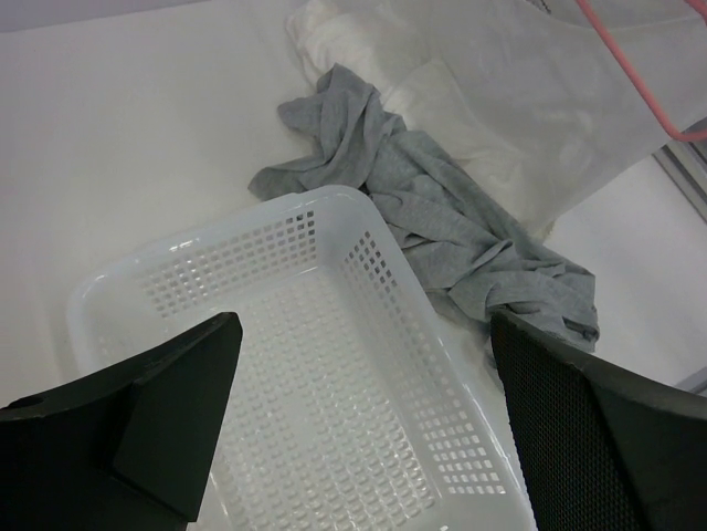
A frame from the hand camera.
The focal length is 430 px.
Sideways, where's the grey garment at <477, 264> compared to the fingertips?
I'd say 12.0 centimeters to the right.
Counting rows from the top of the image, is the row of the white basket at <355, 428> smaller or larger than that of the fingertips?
The row number is larger for the white basket at <355, 428>.
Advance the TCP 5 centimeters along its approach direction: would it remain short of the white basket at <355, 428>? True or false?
true
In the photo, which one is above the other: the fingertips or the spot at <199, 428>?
The fingertips appear above the spot at <199, 428> in the photo.
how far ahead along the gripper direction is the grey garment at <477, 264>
That'd be 20.9 centimeters.
